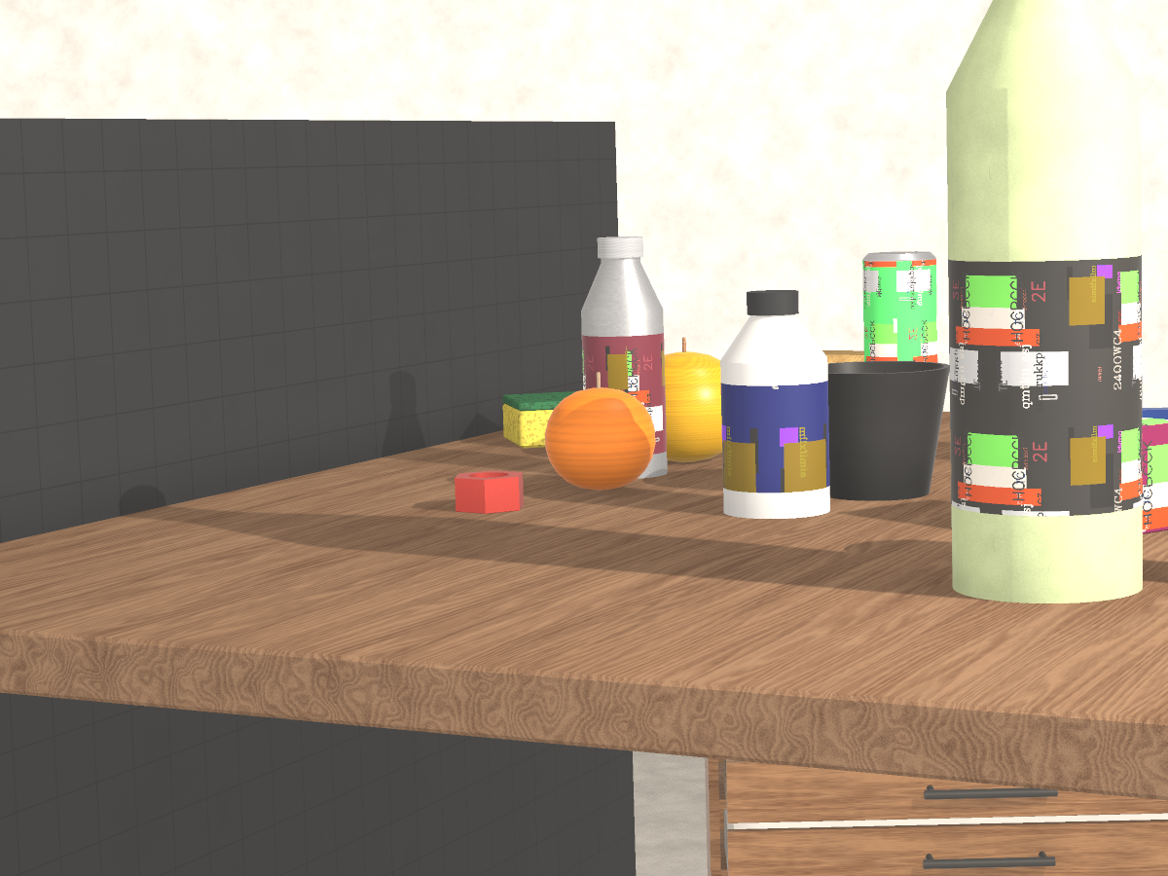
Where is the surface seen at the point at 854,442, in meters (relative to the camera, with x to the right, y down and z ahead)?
(0.160, 0.003, 1.448)

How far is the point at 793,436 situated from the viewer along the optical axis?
1.389 m

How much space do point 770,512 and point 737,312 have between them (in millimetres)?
2807

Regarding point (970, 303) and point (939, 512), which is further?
point (939, 512)

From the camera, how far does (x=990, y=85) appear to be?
43.03 inches

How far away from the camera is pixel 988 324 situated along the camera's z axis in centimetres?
110.6

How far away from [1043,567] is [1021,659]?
127mm

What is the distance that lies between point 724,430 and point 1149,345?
2.908 m

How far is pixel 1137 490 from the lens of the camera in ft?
3.681

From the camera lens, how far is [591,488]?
1528 millimetres

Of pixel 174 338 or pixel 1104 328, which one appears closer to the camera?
pixel 1104 328

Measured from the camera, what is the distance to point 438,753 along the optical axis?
1.832m

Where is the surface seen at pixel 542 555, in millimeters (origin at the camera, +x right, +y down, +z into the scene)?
(-22, 62, 1288)

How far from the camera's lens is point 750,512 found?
139.8 centimetres

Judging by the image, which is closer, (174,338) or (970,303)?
(970,303)

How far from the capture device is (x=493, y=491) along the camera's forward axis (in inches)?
57.06

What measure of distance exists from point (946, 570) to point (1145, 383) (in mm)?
3086
